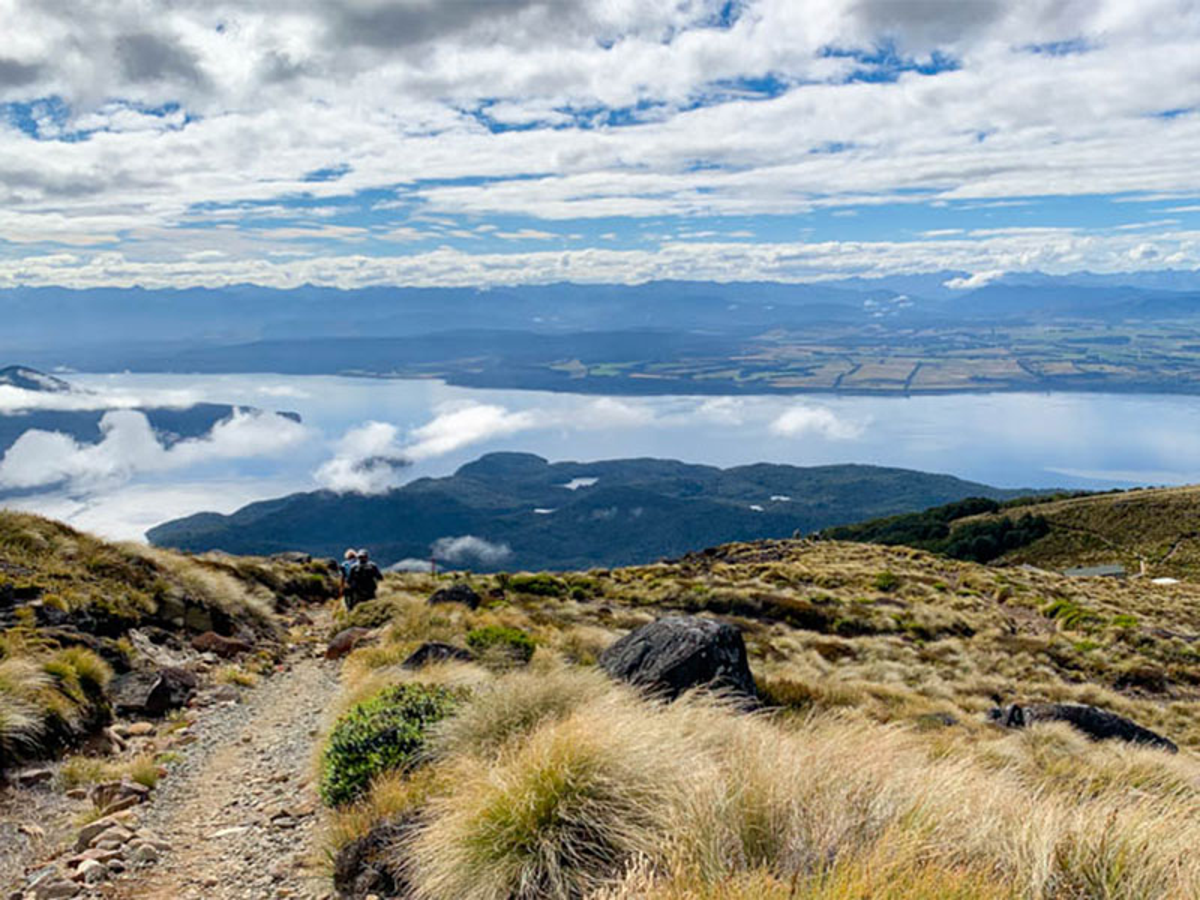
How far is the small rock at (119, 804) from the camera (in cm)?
794.9
